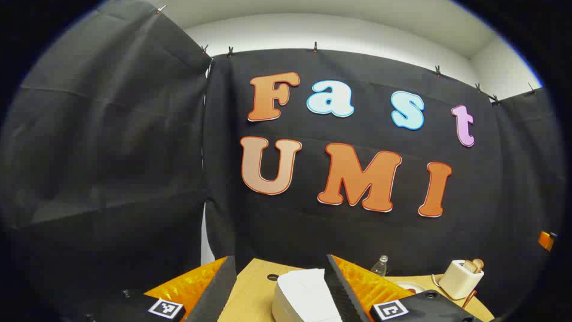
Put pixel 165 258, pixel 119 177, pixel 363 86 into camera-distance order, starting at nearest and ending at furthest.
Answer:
1. pixel 119 177
2. pixel 165 258
3. pixel 363 86

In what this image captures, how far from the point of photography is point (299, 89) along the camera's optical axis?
3.011ft

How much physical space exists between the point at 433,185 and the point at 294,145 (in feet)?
2.387

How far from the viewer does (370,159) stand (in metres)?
0.806

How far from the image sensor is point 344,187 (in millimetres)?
820

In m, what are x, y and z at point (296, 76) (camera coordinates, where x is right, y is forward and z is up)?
(0.057, 0.928, 0.517)

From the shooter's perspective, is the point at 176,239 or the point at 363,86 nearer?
the point at 176,239

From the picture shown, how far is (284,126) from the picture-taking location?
918 mm

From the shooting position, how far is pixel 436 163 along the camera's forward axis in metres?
0.728

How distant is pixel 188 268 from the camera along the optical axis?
828 mm

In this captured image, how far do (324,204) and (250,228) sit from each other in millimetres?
427

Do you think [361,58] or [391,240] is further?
[361,58]

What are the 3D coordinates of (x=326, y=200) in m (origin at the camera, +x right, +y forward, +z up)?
(0.184, 0.837, -0.201)

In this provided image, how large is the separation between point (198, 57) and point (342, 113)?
893 millimetres

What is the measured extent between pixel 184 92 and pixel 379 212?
118.6 centimetres

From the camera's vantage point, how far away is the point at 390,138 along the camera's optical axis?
79.4 cm

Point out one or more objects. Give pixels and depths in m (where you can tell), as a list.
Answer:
- toaster (461, 278)
- white rice cooker (308, 310): 0.288 m

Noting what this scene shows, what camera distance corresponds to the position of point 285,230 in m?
0.883
